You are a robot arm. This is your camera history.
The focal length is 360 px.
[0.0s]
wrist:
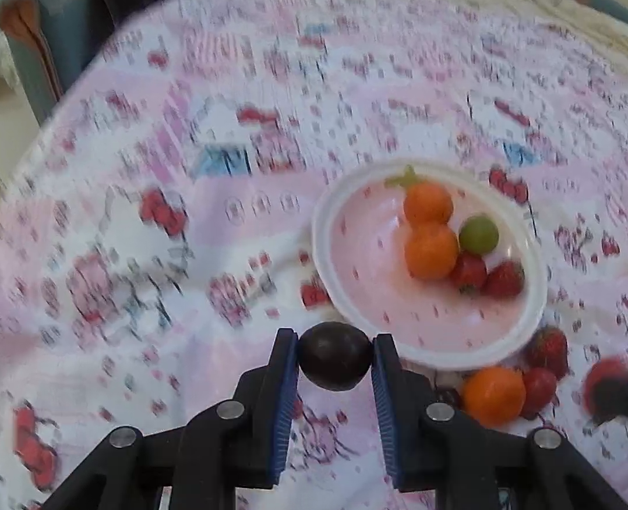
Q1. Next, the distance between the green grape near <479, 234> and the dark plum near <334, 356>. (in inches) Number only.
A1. 7.6

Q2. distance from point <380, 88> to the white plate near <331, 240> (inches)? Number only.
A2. 10.0

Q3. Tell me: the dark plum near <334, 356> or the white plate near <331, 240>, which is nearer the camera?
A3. dark plum

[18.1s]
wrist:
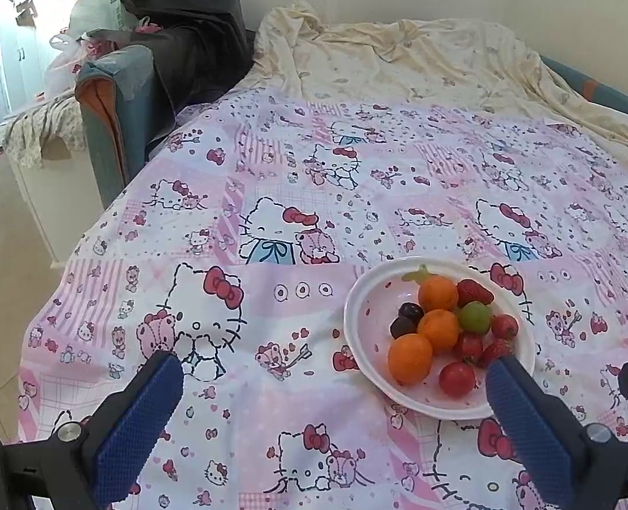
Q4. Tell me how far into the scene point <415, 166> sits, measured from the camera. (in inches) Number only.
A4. 23.1

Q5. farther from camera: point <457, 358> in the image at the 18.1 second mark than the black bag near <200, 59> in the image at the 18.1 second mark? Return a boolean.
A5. false

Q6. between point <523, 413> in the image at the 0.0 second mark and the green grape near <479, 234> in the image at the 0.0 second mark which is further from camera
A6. green grape near <479, 234> in the image at the 0.0 second mark

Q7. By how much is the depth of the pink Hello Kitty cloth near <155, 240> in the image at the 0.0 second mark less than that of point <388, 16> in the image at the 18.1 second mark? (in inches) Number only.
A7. 44.0

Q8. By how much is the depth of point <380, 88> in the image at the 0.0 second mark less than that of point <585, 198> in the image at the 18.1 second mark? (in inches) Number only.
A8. 5.6

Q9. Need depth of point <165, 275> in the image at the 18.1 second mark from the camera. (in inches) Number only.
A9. 13.3

